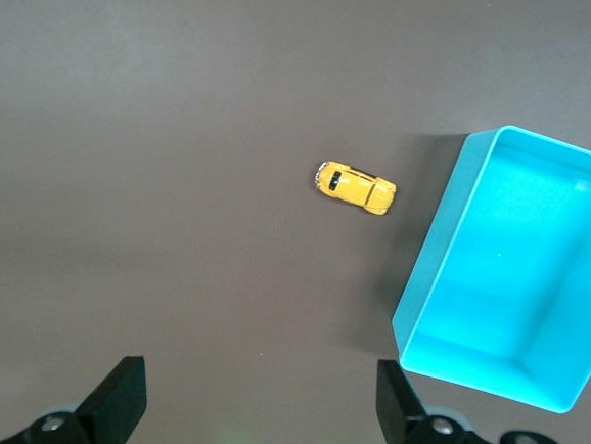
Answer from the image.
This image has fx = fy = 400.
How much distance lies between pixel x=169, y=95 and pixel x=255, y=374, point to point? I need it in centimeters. ~43.3 centimetres
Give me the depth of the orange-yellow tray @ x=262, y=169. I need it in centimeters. Not in this picture
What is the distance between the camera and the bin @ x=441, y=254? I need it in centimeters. ~45.0 centimetres
